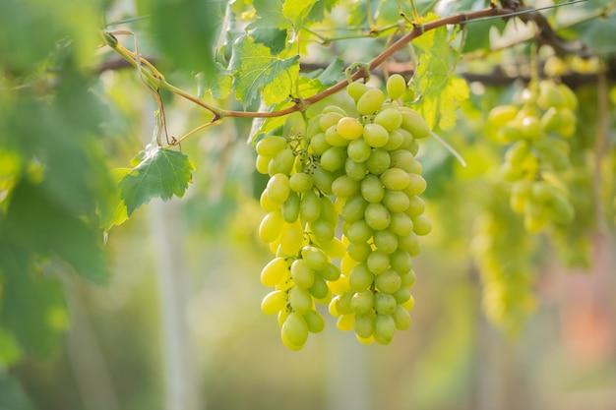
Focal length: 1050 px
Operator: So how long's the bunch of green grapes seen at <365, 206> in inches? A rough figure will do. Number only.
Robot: 8
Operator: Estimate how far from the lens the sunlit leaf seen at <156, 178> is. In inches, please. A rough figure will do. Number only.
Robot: 32
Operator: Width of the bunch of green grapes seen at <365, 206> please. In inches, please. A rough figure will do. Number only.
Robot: 5
